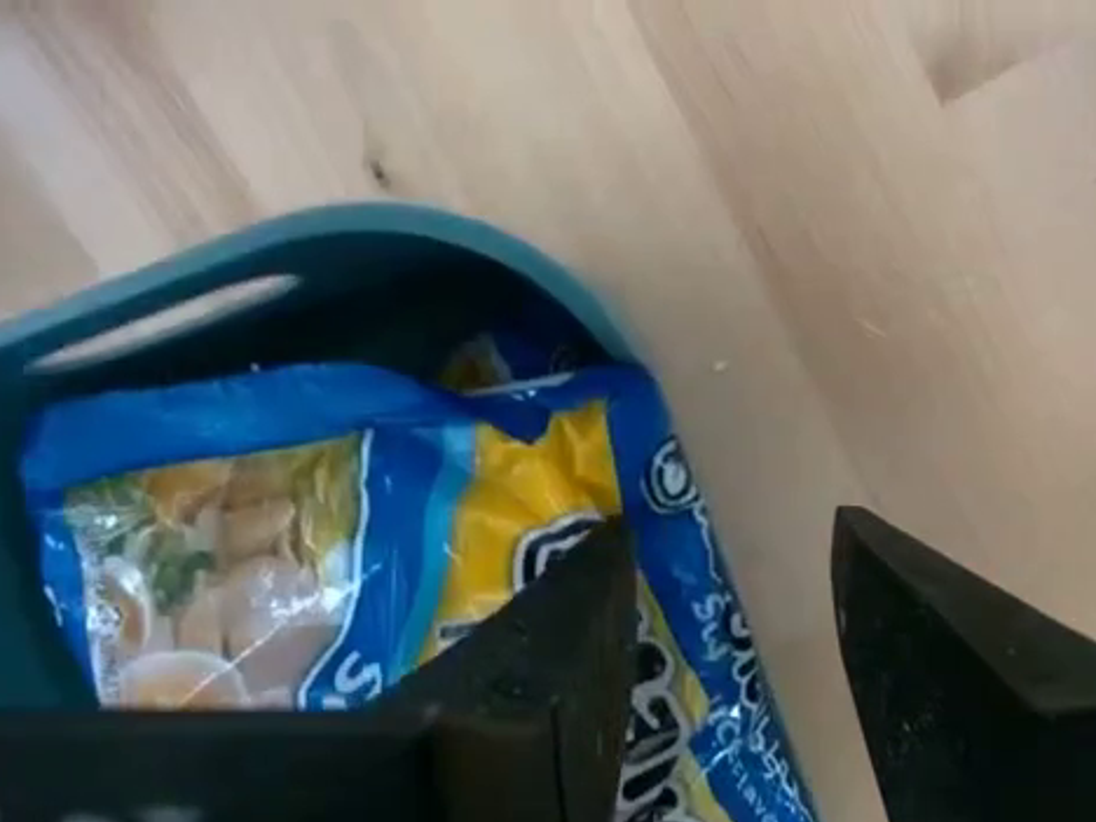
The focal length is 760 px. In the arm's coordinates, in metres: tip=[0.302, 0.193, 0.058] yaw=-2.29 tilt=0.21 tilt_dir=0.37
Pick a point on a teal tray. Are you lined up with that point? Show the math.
Teal tray: at (394, 319)
Going straight down, the gripper lands at: (764, 438)
Error right in the image ≈ -0.075 m
Error up in the image ≈ 0.027 m
Image right, in the arm's axes = (cos(yaw), sin(yaw)) = (cos(-2.29), sin(-2.29)) = (-0.659, -0.752)
Image up, in the arm's axes = (-sin(yaw), cos(yaw)) = (0.752, -0.659)
Move = error right × image right + error up × image up = -0.075 × (-0.659, -0.752) + 0.027 × (0.752, -0.659) = (0.070, 0.039) m
Goal = tip + move = (0.302, 0.193) + (0.070, 0.039) = (0.372, 0.232) m
Distance to move = √(0.070² + 0.039²) = 0.080 m
Lined up (within 0.02 m)? 0.080 ≥ 0.02, so no
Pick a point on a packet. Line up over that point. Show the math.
Packet: at (300, 516)
Going straight down, the gripper lands at: (764, 438)
Error right in the image ≈ -0.067 m
Error up in the image ≈ 0.002 m
Image right, in the arm's axes = (cos(yaw), sin(yaw)) = (cos(-2.29), sin(-2.29)) = (-0.659, -0.752)
Image up, in the arm's axes = (-sin(yaw), cos(yaw)) = (0.752, -0.659)
Move = error right × image right + error up × image up = -0.067 × (-0.659, -0.752) + 0.002 × (0.752, -0.659) = (0.046, 0.049) m
Goal = tip + move = (0.302, 0.193) + (0.046, 0.049) = (0.348, 0.242) m
Distance to move = √(0.046² + 0.049²) = 0.067 m
Lined up before the move (within 0.02 m)? 0.067 ≥ 0.02, so no
